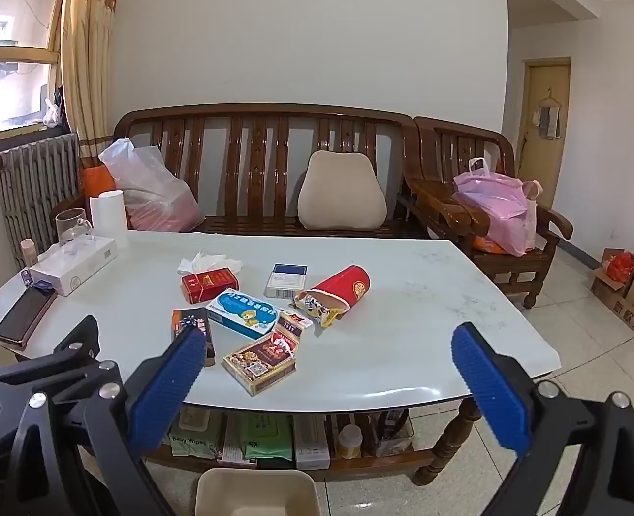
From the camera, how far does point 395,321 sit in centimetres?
44.7

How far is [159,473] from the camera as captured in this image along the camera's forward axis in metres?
0.573

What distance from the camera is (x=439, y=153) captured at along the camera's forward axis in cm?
148.9

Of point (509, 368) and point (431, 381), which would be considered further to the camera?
point (431, 381)

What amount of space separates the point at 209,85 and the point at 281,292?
1376 mm

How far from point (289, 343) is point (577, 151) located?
3016mm

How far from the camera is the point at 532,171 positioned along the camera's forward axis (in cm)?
252.4

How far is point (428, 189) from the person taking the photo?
1.256 m

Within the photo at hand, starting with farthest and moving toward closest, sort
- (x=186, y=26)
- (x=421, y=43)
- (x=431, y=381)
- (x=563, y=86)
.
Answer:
(x=563, y=86)
(x=421, y=43)
(x=186, y=26)
(x=431, y=381)

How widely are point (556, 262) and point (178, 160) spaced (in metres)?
2.758

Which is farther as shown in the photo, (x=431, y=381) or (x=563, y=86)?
(x=563, y=86)

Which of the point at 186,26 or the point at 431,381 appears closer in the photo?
the point at 431,381

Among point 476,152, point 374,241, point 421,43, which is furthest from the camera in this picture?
point 476,152

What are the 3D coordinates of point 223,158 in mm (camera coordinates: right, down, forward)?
(-488, -510, 1463)

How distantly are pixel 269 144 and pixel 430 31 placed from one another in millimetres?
1133

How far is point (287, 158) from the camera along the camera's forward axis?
1.458 m

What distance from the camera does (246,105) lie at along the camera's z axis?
1.367 meters

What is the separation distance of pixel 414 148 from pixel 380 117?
0.245 m

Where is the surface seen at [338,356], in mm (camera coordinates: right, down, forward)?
(27, 127, 379)

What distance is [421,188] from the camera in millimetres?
1276

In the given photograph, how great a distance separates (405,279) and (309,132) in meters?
1.155

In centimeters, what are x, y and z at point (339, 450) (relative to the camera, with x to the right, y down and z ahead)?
(4.1, 39.5, 53.1)

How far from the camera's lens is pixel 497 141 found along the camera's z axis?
1487 millimetres
